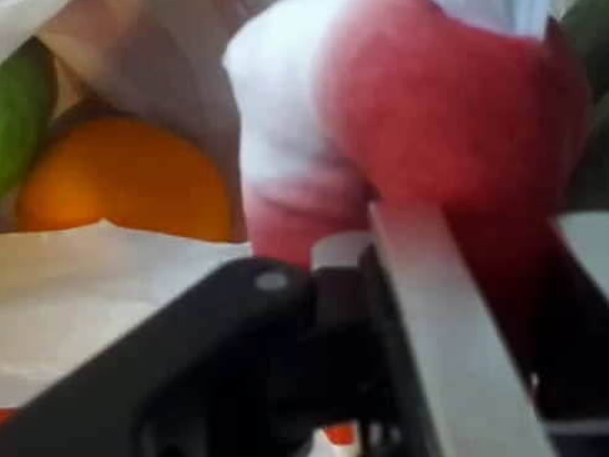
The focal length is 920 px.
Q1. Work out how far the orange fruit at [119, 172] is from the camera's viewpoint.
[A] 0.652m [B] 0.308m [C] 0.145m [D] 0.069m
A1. B

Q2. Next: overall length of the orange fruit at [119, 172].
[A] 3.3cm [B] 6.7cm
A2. B

